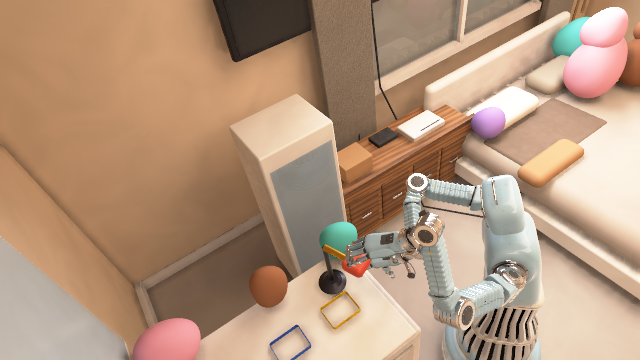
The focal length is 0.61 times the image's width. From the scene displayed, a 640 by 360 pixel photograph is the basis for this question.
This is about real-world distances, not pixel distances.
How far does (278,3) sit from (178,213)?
1.465 m

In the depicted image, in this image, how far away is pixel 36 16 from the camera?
166.5 cm

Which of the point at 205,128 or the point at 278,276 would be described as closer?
the point at 278,276

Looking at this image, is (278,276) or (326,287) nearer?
(278,276)

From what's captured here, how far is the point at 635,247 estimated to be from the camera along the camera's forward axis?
7.061 feet

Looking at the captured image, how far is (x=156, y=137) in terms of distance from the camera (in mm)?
2259

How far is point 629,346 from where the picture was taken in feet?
7.060

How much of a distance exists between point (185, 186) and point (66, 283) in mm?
982

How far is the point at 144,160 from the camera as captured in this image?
2.295 m

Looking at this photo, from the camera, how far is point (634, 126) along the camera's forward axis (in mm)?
2711

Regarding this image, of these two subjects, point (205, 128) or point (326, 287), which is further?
point (205, 128)

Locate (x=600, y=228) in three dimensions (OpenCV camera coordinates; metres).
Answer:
(1.605, 0.277, 2.276)

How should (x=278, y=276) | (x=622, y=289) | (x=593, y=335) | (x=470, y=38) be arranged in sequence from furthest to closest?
(x=470, y=38)
(x=622, y=289)
(x=593, y=335)
(x=278, y=276)

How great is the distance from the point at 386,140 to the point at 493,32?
4.802ft

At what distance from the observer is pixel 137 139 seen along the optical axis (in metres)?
2.203

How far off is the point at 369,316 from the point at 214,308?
4.555ft

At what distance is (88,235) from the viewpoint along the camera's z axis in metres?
2.358

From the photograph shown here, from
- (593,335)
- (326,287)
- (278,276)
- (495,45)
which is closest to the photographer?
(278,276)

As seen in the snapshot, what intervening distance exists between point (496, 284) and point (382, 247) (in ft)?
1.472

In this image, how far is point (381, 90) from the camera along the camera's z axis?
288.8cm

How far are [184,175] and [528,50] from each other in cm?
285.6

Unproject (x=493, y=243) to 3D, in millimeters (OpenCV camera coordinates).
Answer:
(617, 226, 1415)

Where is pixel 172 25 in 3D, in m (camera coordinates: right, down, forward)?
(-0.735, -0.769, 1.981)
